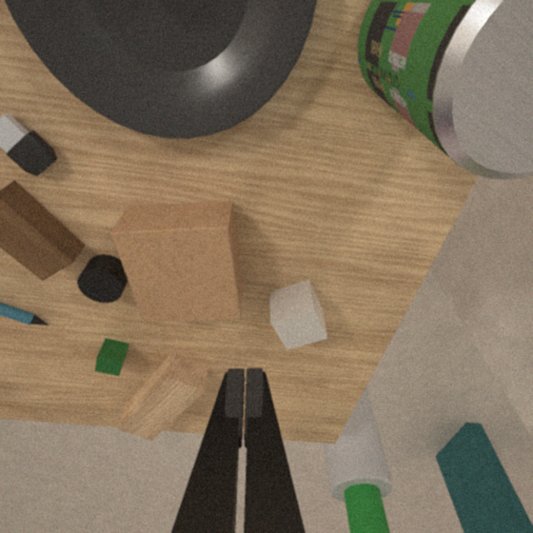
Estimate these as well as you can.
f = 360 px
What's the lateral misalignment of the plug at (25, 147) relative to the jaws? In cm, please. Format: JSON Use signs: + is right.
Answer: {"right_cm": -14.1}
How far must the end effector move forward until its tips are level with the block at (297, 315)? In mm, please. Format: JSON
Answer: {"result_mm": 116}
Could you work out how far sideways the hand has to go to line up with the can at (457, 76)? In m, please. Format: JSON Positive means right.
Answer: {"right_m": 0.064}
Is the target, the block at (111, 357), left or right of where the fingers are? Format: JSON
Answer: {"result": "left"}
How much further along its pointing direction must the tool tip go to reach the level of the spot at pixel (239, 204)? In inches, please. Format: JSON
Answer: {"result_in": 5.8}
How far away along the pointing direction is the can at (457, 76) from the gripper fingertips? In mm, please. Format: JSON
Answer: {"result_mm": 19}
